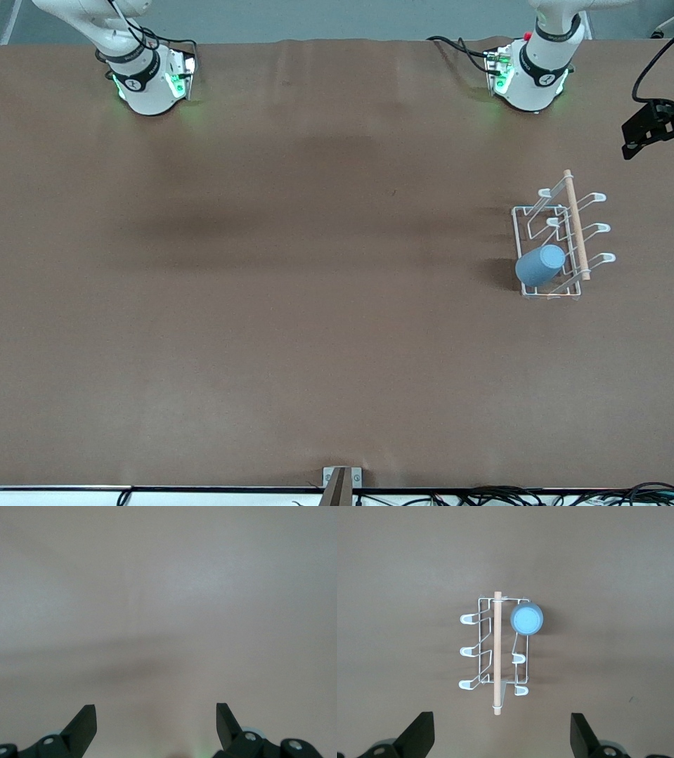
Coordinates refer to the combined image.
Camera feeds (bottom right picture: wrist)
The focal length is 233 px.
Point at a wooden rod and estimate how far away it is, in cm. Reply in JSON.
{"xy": [497, 653], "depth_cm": 45.4}
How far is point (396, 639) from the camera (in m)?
0.638
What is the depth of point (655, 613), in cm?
60.8
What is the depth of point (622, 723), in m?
0.663
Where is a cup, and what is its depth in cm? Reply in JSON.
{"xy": [526, 619], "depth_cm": 45.4}
